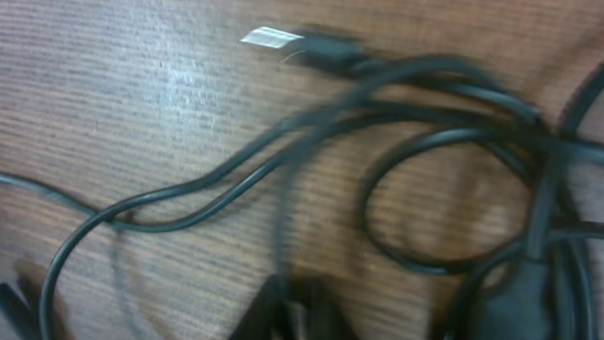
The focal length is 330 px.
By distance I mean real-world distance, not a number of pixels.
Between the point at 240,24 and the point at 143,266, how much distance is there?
0.09m

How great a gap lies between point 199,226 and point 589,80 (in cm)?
11.3

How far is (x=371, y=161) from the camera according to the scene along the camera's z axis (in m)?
0.09

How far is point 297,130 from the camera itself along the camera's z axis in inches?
3.77

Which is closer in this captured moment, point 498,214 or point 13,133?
point 498,214

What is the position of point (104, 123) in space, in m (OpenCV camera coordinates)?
(-0.068, -0.016, 0.110)

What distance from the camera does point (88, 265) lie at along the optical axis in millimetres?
118

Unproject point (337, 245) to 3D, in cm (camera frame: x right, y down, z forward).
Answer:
(1.0, 2.2, 9.7)

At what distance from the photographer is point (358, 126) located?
0.301 feet

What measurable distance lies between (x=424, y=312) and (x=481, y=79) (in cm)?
6.5

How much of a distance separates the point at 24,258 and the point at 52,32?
0.282 ft

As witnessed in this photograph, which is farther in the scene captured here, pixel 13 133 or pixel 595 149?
pixel 13 133

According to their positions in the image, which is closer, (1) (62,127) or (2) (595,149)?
(2) (595,149)

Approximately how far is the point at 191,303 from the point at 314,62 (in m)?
0.09

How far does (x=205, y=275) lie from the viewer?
10.7 cm

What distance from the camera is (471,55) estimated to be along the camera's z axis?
8.4 centimetres

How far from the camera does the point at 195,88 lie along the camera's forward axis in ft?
0.33

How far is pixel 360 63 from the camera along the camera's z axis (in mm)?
90

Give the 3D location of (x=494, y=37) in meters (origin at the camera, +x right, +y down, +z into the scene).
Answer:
(0.048, -0.033, 0.082)

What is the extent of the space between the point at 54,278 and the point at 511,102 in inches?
6.37

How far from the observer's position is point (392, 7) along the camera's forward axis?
87 mm
